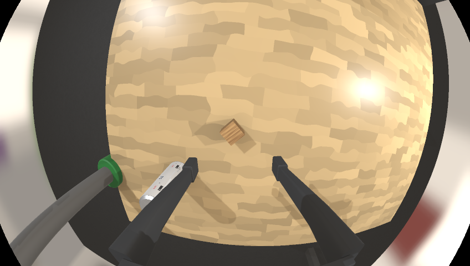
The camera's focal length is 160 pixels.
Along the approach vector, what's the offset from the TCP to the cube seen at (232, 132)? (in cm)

The cube seen at (232, 132): 11.9 cm.

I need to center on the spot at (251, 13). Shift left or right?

I'm going with right.

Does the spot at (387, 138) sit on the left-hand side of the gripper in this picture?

No

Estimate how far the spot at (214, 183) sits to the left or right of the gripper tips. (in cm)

Looks like 4.5 cm left.

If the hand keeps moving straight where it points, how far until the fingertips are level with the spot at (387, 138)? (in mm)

Around 134 mm to go.

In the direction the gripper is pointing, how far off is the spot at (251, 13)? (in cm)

About 14.6 cm.

